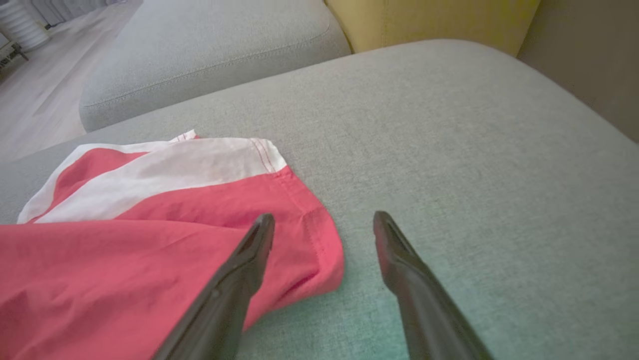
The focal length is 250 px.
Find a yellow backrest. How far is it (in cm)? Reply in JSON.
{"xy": [382, 23], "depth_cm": 39.6}
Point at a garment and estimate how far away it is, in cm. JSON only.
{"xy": [141, 213], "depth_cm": 14.9}
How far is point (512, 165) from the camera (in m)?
0.175
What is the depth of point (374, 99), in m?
0.237
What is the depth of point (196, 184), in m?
0.166
